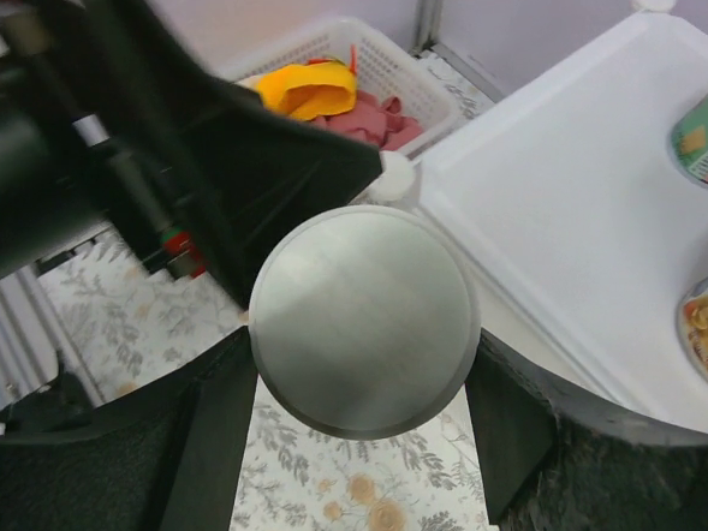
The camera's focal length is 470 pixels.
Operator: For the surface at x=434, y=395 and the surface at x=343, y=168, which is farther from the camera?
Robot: The surface at x=343, y=168.
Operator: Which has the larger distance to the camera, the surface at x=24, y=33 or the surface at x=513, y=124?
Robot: The surface at x=513, y=124.
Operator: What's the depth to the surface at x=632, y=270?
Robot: 29.6cm.
